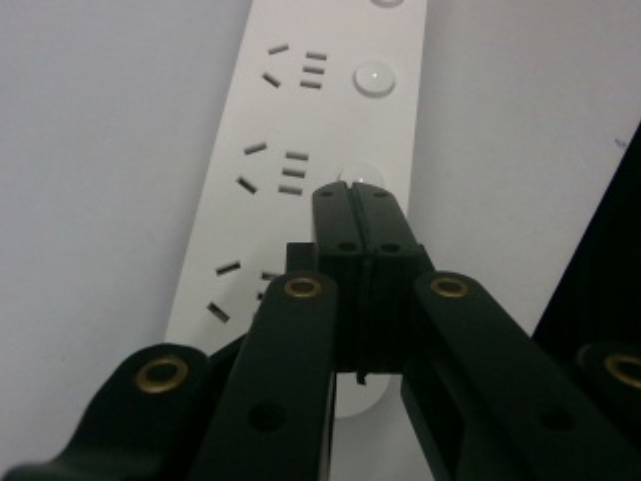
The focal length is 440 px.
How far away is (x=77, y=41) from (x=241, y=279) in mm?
150

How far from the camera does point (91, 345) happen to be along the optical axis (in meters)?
0.156

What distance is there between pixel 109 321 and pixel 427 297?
131 mm

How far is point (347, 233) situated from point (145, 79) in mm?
150

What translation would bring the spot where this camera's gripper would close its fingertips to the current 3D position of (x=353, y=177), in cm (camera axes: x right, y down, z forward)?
(0.7, -1.7, 4.1)

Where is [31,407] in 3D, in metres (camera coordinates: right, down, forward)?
(-0.100, 0.058, 0.149)

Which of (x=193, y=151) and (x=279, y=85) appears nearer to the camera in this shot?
(x=279, y=85)

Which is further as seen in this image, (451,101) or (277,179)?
(451,101)

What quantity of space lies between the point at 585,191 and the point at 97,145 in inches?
8.14

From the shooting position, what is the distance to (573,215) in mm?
179

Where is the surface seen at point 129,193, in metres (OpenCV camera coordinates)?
(-0.078, -0.019, 0.175)

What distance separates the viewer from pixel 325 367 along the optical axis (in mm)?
59

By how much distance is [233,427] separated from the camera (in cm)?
5.0

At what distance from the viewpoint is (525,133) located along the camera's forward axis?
19.0 centimetres

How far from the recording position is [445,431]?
0.068 metres

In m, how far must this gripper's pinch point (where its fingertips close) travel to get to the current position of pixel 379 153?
0.054

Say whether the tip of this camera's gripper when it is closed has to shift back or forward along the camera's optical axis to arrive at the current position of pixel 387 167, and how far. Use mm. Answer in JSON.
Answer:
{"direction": "forward", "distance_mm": 43}

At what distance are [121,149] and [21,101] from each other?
5.3cm

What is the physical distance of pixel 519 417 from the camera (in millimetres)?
50

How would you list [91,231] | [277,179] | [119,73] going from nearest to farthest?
[277,179]
[91,231]
[119,73]

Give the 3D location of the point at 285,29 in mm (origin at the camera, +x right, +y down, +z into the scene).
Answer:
(-13, -81, 167)

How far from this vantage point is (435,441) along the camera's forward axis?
0.070 m

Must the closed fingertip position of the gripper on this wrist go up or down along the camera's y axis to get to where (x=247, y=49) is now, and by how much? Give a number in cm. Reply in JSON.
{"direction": "up", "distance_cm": 6.8}

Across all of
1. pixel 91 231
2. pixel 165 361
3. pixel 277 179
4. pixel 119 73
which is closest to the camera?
pixel 165 361

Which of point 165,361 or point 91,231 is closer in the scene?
point 165,361

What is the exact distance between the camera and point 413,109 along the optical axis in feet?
0.518

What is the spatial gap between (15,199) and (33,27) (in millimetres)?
88
